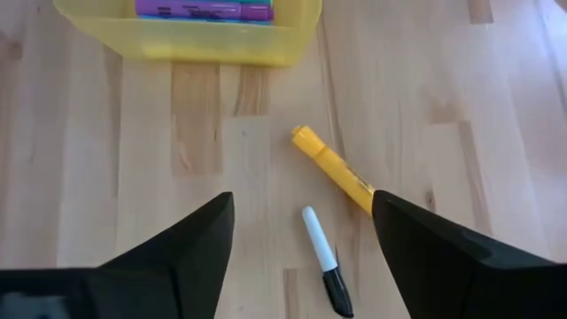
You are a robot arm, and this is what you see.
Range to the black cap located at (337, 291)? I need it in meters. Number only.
0.213
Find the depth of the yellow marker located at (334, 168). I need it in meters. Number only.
0.232
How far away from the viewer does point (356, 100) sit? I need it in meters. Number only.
0.255
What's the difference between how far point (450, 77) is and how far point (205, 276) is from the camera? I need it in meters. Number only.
0.186
